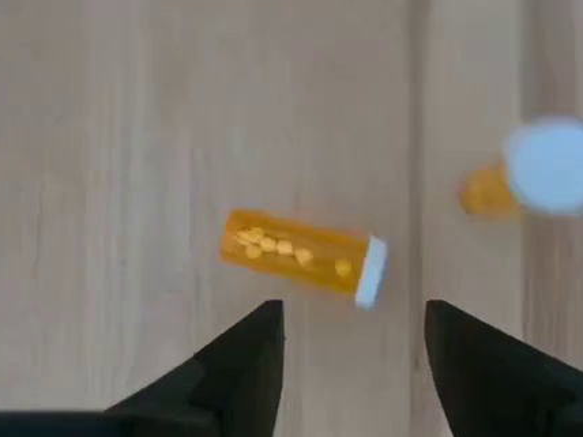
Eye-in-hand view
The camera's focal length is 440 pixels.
<question>If I put my fingers on the left side of the upright bottle seen at (542, 169), from the camera's view, are they between the upright bottle seen at (542, 169) and the tipped bottle seen at (301, 257)?</question>
<answer>yes</answer>
<question>When shrinking the frame from the right edge only, which survives the crop longest, the upright bottle seen at (542, 169) or the tipped bottle seen at (301, 257)?</question>
<answer>the tipped bottle</answer>
